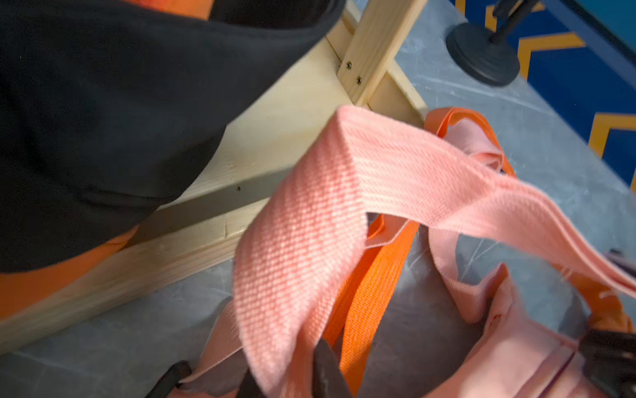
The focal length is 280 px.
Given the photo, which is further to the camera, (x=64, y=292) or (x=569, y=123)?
(x=569, y=123)

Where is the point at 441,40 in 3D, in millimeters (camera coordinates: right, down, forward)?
(185, -225, 437)

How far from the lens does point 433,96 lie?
37.2 cm

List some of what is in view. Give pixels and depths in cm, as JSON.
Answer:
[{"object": "orange strap", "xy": [370, 298], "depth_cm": 20.5}]

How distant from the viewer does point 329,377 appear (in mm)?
75

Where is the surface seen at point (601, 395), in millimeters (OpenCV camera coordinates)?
(161, 105, 173)

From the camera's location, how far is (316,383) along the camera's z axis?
0.075 metres

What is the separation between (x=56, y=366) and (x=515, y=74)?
59.2 cm

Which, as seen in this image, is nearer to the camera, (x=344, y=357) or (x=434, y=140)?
(x=434, y=140)

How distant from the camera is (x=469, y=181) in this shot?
11.1 cm

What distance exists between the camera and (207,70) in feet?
0.229

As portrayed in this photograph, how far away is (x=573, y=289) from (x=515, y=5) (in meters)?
0.338

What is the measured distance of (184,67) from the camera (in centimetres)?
6.5

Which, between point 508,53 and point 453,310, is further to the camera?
point 508,53

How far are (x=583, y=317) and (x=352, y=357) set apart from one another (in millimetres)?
261

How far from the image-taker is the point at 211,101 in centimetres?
7.9

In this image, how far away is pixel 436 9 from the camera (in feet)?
1.558

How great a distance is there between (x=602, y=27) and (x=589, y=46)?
0.024 meters
